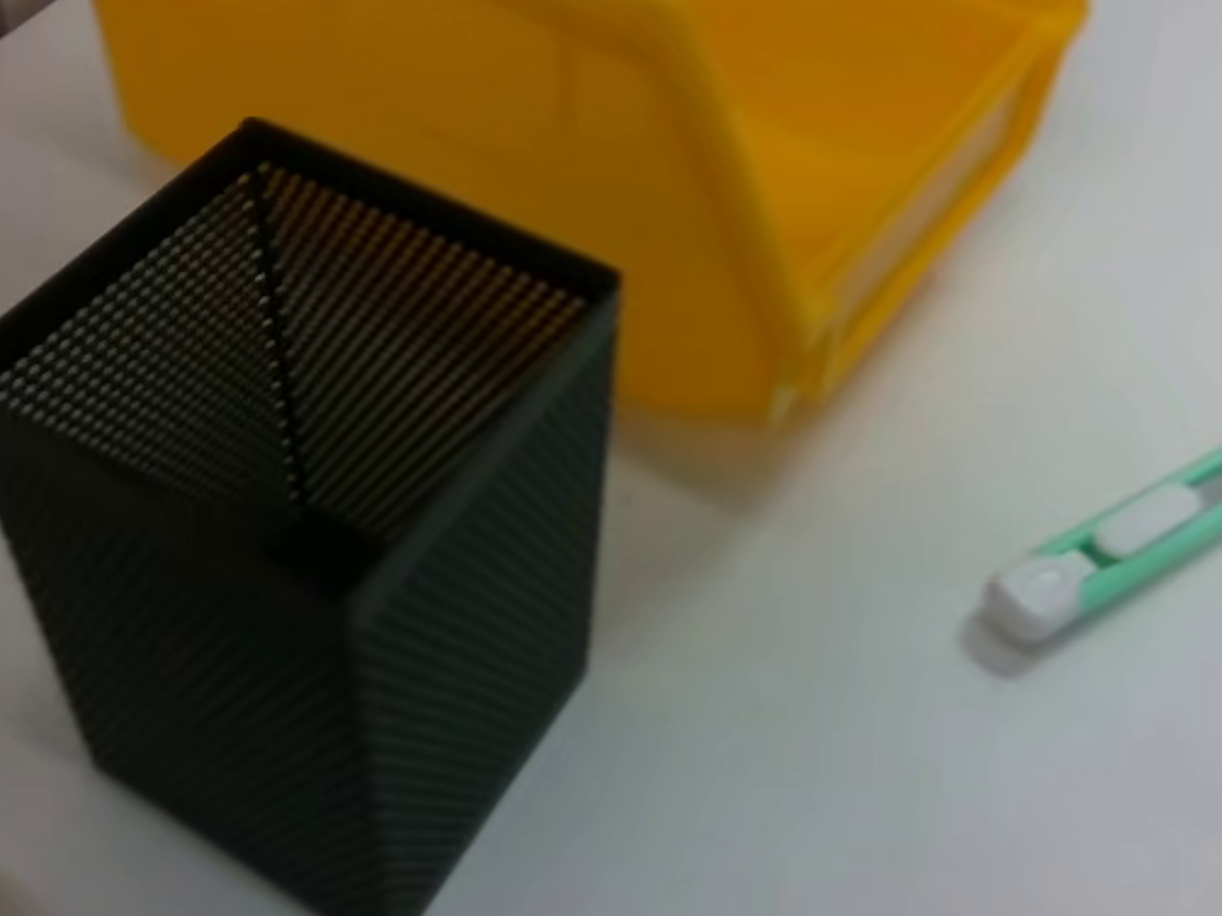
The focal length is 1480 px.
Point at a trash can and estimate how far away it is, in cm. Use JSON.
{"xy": [671, 171], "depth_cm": 27.4}
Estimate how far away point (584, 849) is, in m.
0.27
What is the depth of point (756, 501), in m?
0.33
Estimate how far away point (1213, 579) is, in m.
0.31
